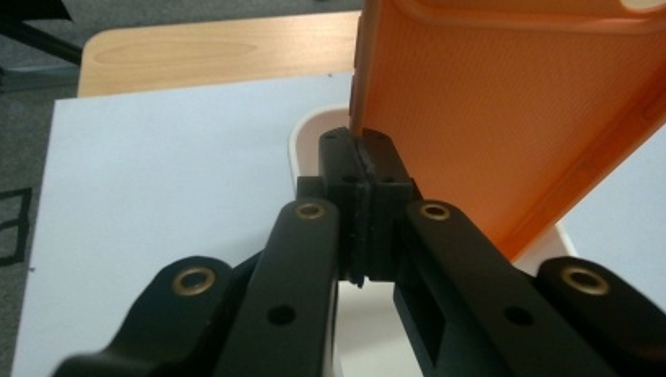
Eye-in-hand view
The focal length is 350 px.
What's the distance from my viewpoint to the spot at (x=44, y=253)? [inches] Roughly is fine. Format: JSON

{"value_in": 8}

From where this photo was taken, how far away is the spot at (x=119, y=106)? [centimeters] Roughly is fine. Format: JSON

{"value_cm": 25}

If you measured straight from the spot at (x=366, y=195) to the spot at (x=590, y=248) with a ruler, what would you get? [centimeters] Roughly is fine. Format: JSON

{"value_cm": 22}

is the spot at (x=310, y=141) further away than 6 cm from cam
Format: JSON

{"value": true}

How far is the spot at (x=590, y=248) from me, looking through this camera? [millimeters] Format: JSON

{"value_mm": 233}

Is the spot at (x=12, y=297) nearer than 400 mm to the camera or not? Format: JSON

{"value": false}

